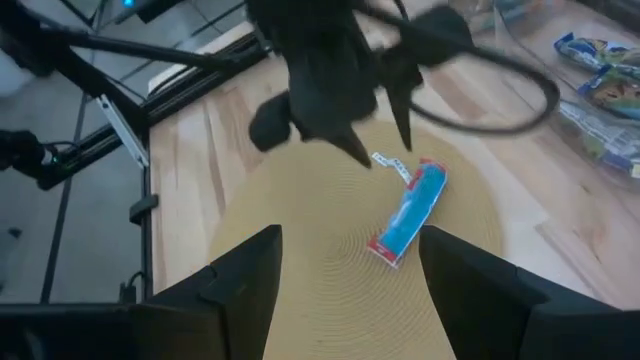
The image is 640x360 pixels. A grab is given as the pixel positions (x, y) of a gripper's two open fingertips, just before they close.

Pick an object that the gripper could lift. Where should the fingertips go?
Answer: [[390, 201], [439, 221]]

